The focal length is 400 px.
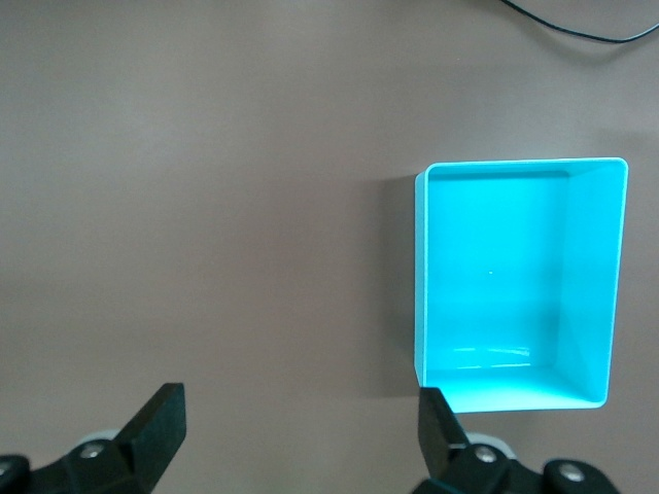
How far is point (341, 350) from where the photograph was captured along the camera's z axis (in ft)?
1.994

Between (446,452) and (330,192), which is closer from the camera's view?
(446,452)

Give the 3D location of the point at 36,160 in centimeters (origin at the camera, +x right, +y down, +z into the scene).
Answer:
(-41.8, -12.5, 55.8)

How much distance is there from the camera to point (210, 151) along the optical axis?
0.557 meters

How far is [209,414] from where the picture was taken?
62.4 centimetres

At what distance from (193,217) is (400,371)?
38.6cm

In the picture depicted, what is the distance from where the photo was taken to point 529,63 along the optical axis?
53.9cm

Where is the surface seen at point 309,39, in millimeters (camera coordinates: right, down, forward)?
(-30, -282, 533)

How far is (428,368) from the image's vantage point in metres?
0.612

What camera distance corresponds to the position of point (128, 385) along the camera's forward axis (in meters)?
0.616

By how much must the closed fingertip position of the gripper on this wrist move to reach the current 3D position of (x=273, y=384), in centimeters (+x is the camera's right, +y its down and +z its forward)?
(-8.0, 15.1, 45.2)

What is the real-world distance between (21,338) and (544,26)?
34.62 inches

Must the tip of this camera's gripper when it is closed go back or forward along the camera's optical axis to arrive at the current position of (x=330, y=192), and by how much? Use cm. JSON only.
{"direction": "forward", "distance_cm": 40.4}

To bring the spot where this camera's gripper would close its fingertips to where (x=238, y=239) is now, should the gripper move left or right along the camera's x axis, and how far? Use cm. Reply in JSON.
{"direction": "left", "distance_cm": 12.5}

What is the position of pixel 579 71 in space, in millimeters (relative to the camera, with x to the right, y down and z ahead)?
(339, -243, 541)

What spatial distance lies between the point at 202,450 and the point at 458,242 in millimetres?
518

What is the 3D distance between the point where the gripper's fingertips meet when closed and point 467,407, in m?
0.430

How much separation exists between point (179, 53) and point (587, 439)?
84.7cm

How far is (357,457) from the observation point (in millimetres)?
638

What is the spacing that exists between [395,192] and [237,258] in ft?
0.815

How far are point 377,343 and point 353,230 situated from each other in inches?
6.98

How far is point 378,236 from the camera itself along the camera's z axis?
57.8 centimetres

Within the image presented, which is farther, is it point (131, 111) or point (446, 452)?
point (131, 111)

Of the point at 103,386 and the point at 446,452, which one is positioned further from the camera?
the point at 103,386

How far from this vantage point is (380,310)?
1.959 ft

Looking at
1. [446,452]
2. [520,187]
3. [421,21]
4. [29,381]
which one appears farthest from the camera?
[29,381]

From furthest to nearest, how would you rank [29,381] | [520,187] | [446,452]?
[29,381] → [520,187] → [446,452]
